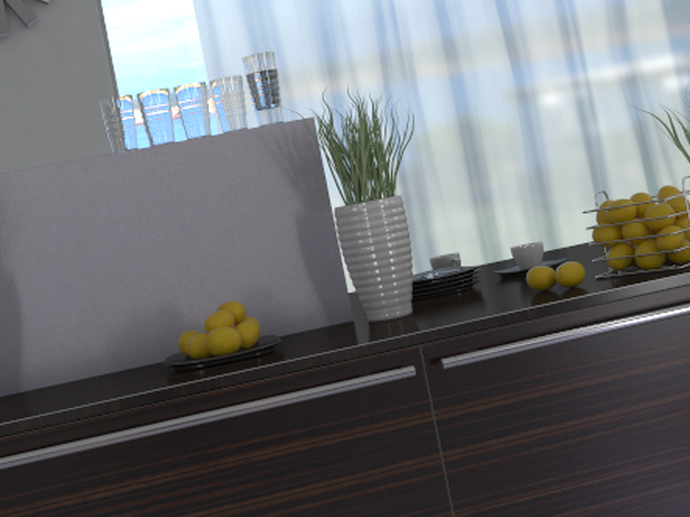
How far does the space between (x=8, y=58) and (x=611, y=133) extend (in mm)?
2708

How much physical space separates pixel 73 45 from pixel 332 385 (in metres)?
3.58

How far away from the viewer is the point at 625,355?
8.62 ft

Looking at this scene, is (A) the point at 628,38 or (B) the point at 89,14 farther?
(A) the point at 628,38

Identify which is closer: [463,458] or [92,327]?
[463,458]

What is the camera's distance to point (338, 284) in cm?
298

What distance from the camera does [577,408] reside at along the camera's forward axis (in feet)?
8.55

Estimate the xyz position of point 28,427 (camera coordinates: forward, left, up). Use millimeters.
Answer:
(2365, 539, -287)

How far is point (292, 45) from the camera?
5.97 metres

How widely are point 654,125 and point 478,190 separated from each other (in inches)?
36.1

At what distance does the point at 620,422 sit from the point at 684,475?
0.53 ft

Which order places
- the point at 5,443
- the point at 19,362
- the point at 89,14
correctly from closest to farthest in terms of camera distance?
the point at 5,443, the point at 19,362, the point at 89,14

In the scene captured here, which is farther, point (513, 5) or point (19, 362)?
point (513, 5)

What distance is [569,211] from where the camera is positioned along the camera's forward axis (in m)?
6.28

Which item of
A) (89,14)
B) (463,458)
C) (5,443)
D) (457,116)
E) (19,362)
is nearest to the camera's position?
(5,443)

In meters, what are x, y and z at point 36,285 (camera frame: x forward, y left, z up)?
(2.83, 0.63, -0.06)

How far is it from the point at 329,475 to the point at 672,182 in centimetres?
426

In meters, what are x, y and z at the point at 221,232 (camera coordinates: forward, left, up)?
(2.92, 0.26, 0.05)

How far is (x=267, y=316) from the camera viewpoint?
294cm

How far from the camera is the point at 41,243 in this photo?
283 cm

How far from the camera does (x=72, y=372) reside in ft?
9.34

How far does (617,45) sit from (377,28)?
1.13 m

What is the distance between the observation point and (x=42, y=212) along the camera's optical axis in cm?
283
